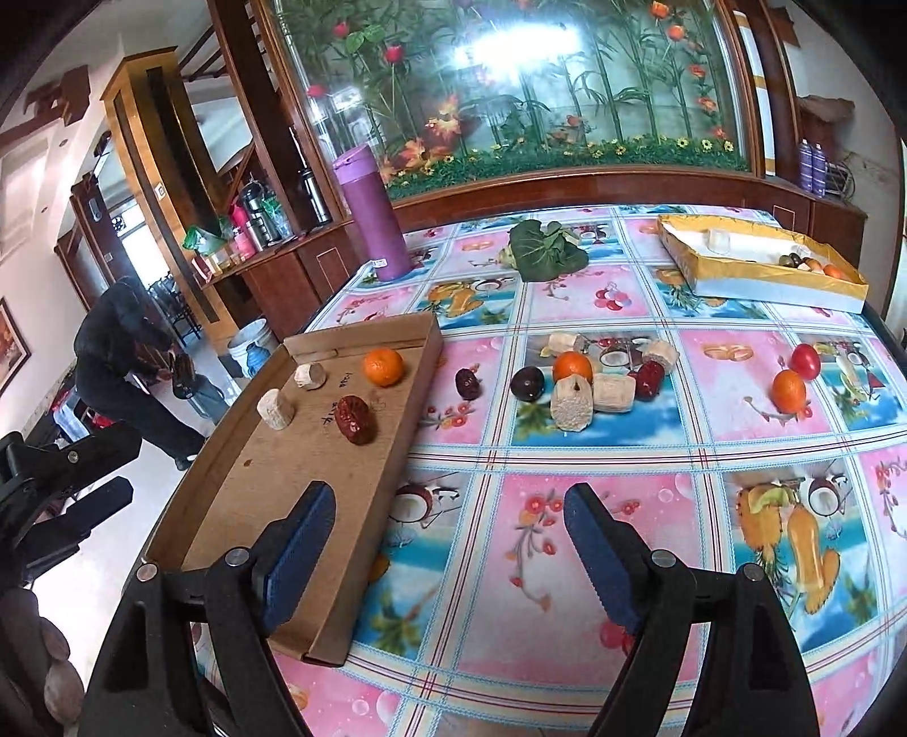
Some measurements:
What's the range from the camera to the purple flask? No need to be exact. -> 465 mm
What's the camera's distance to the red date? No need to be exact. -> 263 mm
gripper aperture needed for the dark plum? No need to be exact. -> 28 mm
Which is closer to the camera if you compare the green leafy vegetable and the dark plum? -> the dark plum
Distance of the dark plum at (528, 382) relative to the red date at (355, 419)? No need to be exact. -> 134 mm
